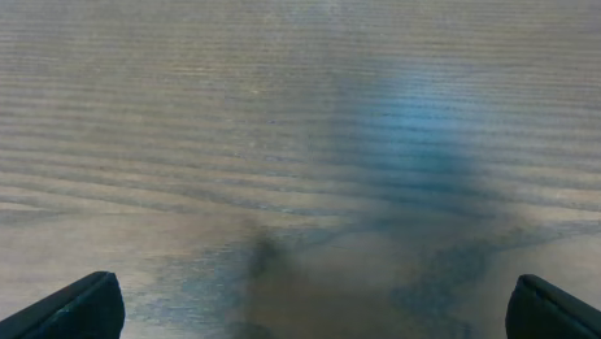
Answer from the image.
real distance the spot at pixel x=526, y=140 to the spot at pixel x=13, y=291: 23.5 cm
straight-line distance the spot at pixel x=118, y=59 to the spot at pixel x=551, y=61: 23.0 cm
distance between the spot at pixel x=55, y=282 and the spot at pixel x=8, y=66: 12.9 cm
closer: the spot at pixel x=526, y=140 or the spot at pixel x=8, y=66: the spot at pixel x=526, y=140
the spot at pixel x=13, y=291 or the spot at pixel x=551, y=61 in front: the spot at pixel x=13, y=291
